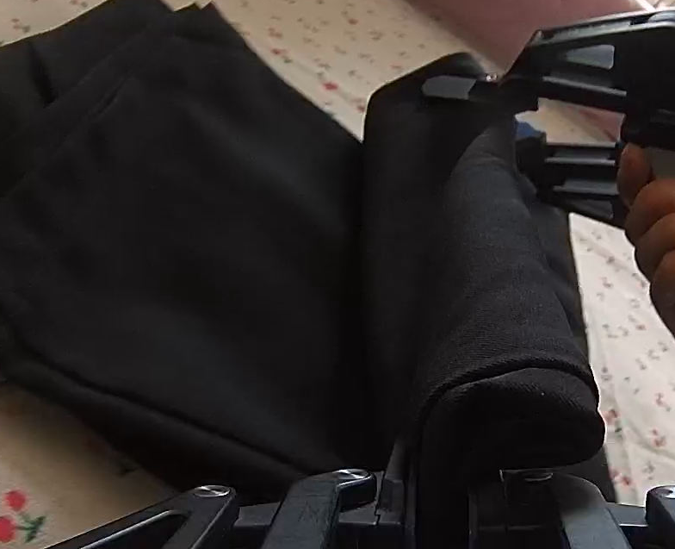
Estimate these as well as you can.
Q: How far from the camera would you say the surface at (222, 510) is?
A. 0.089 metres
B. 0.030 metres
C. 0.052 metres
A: A.
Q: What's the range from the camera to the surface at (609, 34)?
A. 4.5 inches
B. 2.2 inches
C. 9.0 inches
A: C.
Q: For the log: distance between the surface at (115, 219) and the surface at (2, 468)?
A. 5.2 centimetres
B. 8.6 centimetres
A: B.
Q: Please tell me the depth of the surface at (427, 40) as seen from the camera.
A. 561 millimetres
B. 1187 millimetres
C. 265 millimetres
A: A.
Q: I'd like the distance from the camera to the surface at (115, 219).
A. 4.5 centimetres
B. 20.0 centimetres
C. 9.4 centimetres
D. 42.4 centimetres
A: B.
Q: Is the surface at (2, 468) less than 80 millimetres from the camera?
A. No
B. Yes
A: A.
